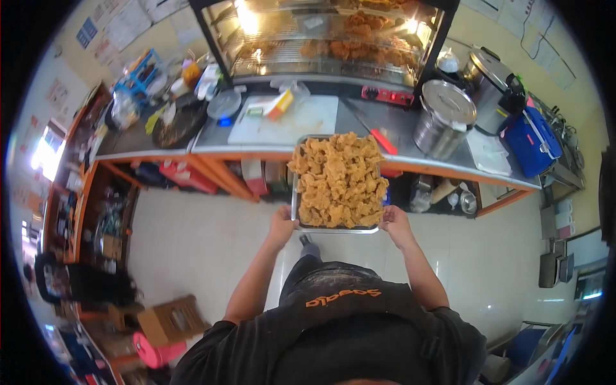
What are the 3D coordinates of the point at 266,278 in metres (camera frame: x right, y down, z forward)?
(-0.112, 0.195, 0.426)

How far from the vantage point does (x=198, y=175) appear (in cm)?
114.5

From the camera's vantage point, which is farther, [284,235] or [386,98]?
[386,98]

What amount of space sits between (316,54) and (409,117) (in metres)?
0.505

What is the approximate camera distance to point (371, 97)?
0.741m

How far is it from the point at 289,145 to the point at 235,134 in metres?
0.250

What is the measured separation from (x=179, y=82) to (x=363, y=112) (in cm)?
106.4

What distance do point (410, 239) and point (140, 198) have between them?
8.798 feet

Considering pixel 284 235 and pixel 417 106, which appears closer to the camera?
pixel 284 235

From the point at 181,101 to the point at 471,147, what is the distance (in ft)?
5.002

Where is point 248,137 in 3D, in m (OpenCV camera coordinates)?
(-0.267, -0.235, 0.755)

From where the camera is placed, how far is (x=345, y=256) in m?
1.402

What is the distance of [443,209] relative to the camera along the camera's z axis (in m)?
1.345

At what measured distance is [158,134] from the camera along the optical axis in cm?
79.0

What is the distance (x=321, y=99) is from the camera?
30.92 inches

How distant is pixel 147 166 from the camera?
1357 millimetres

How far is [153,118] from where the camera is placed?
0.867 metres

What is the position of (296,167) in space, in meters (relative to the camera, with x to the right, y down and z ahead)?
(-0.047, -0.079, 0.551)

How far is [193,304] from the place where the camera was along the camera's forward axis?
1.302 m

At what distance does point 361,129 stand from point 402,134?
0.593ft
